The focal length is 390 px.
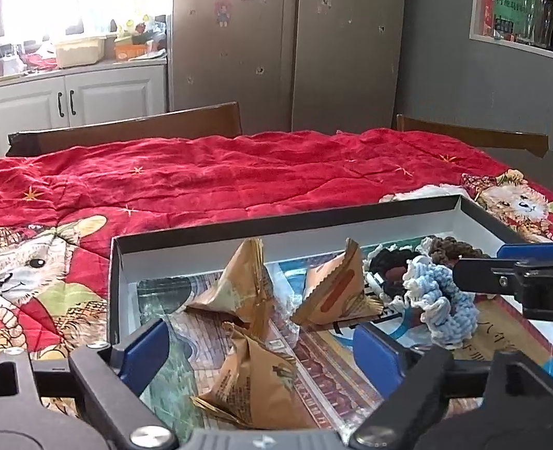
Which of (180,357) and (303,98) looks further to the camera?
(303,98)

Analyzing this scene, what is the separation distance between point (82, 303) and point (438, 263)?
26.4 cm

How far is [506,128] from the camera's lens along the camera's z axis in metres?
1.070

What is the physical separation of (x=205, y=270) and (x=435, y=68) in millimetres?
1416

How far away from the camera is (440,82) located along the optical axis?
1326 mm

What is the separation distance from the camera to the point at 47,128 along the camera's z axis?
147.4cm

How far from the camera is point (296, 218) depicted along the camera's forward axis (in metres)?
0.299

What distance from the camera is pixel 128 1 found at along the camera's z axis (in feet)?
5.465

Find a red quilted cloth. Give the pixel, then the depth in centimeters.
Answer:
(166,183), 41.7 centimeters

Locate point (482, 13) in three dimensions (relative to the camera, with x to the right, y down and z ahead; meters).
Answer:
(0.717, -0.734, 1.050)

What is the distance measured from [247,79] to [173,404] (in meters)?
1.296

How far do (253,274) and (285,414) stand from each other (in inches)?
3.35

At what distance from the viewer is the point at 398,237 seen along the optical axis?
331mm

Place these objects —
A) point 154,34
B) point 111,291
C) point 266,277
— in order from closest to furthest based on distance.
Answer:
point 111,291 → point 266,277 → point 154,34

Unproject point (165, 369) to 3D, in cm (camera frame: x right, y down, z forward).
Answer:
(-6.1, 8.0, 19.7)

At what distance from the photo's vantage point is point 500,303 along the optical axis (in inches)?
10.21

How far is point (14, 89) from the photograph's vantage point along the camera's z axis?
1343 mm

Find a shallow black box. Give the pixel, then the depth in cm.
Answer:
(286, 227), 29.6 cm

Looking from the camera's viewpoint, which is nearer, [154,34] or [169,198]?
[169,198]
